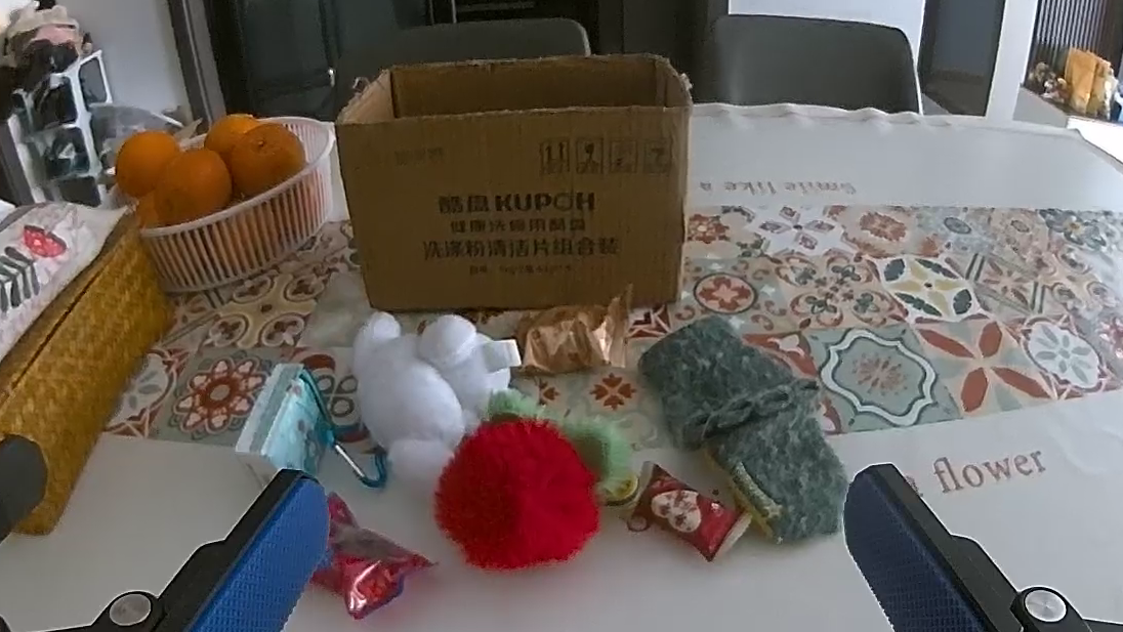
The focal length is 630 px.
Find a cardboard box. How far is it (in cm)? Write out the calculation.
Pixel: (498, 183)
Edge pixels: (344, 187), (686, 178)
Apparent size = √((686 − 344)² + (187 − 178)²) = 342 px
Actual size ≈ 22.6 cm
Distance = focal length × actual size ÷ apparent size = 630 × 22.6 ÷ 342 = 41.6 cm
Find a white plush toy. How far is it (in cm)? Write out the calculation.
Pixel: (423, 387)
Edge pixels: (373, 436), (463, 319)
Apparent size = √((463 − 373)² + (436 − 319)²) = 148 px
Actual size ≈ 8.4 cm
Distance = focal length × actual size ÷ apparent size = 630 × 8.4 ÷ 148 = 35.8 cm
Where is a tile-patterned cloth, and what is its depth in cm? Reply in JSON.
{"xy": [936, 312], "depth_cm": 44.8}
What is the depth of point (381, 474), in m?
0.336
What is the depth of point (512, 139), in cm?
38.2
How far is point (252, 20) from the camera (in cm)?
156.5
